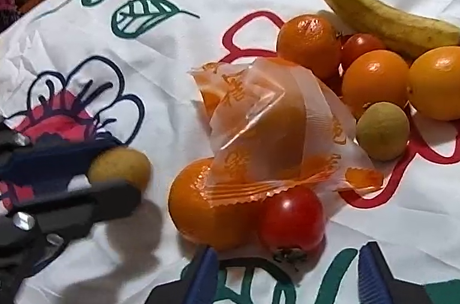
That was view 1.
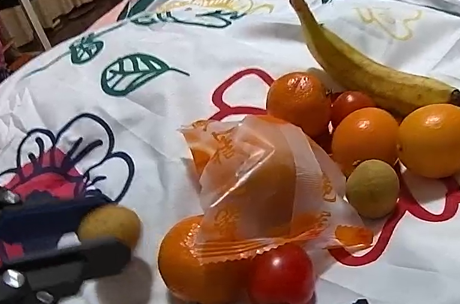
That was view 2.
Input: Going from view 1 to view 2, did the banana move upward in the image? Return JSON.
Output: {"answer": "no"}
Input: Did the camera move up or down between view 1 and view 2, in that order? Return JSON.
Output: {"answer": "up"}
